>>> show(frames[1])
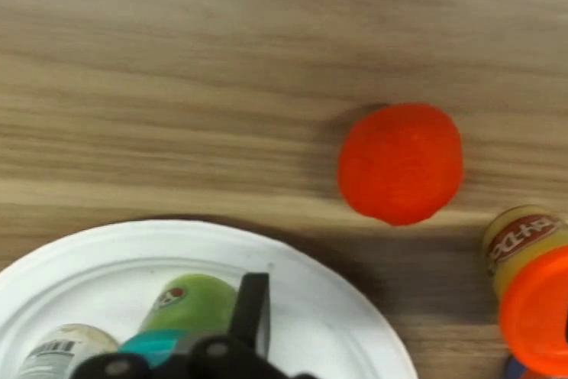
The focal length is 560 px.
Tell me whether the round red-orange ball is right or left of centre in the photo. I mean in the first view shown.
right
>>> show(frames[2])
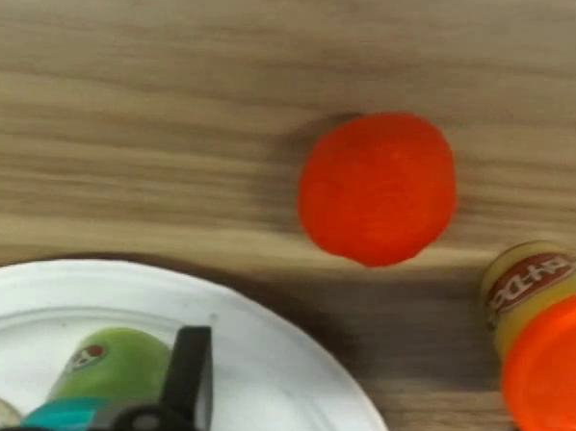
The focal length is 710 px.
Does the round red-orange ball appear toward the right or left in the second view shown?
right
